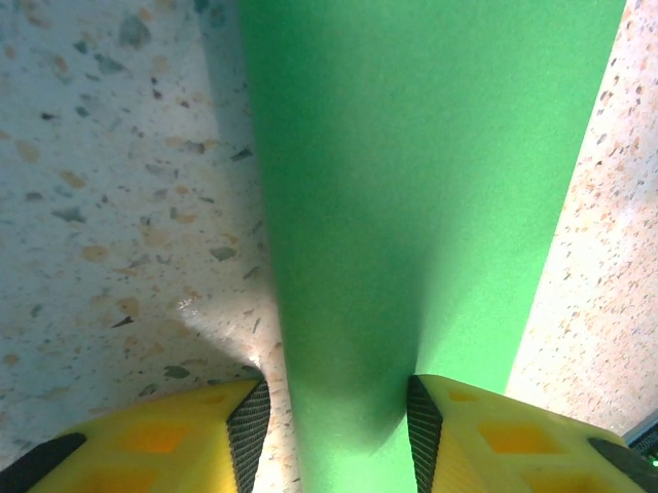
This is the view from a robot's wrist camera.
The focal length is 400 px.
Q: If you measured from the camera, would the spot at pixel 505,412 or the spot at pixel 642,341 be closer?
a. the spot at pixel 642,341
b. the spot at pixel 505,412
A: b
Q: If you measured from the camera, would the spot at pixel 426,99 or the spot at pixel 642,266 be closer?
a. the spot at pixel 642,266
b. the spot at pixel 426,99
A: b
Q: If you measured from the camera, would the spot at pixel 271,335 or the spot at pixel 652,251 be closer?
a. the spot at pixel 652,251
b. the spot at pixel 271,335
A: b
